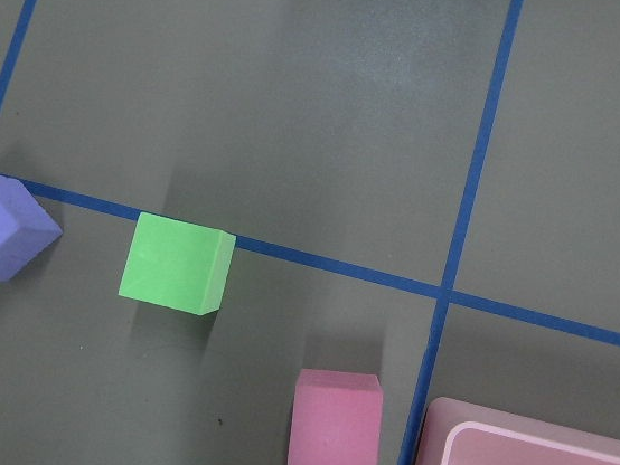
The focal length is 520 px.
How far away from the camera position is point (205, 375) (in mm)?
416

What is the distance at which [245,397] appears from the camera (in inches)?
16.28

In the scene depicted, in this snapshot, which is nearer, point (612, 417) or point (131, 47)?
point (612, 417)

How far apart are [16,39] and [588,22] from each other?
19.00 inches

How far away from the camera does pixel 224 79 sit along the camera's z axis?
431 mm

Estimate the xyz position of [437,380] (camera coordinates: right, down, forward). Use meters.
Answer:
(0.100, 0.117, 0.407)

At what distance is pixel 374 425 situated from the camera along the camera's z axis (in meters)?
0.347

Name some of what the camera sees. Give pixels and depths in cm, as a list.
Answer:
- green cube [175, 264]: 36.2 cm

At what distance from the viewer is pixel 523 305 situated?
407 mm

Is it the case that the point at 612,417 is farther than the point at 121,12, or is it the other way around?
the point at 121,12

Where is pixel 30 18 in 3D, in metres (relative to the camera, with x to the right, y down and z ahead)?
(-0.240, -0.184, 0.444)

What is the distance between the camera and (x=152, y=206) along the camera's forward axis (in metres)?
0.427

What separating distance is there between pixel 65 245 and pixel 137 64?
0.533 feet

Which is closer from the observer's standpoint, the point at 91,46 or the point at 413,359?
the point at 413,359

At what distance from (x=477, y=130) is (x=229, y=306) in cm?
24.7

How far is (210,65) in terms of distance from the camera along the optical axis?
1.420 ft

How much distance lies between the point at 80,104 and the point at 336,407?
0.321m

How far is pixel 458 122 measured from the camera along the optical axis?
1.375ft
